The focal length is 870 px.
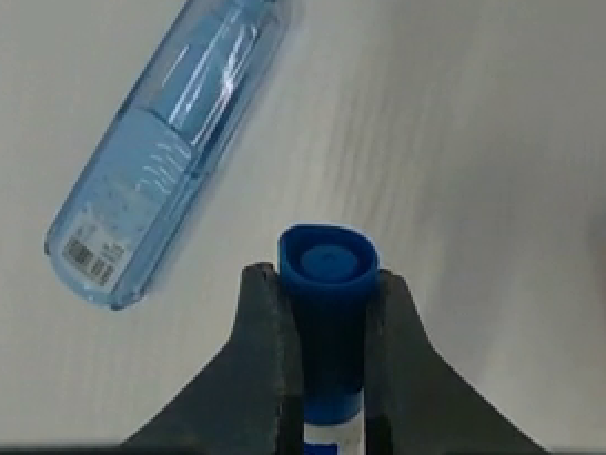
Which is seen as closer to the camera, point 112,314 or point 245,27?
point 245,27

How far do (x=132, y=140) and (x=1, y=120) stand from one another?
1.86 inches

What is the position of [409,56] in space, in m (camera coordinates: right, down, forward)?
(0.022, -0.036, 0.178)

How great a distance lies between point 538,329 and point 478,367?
1.6cm

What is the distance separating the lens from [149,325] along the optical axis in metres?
0.217

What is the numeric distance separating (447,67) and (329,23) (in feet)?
0.089

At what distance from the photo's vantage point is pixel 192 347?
0.213 meters

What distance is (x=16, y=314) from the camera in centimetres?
23.2

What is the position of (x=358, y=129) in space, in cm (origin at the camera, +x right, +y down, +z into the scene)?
(1.2, -2.1, 18.6)

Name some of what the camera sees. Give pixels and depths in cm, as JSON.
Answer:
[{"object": "white-barrelled pen", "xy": [329, 282], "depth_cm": 12.7}, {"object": "light blue cap", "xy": [167, 140], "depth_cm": 19.1}]

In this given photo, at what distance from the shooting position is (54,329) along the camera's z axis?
0.228 meters

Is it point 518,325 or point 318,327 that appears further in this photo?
point 518,325

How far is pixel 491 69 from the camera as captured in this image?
172 millimetres

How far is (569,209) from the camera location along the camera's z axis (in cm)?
17.2

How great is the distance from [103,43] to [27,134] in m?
0.032

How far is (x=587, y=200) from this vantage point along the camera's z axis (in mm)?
171

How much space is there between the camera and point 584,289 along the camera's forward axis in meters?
0.175

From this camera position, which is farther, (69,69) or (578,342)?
(69,69)
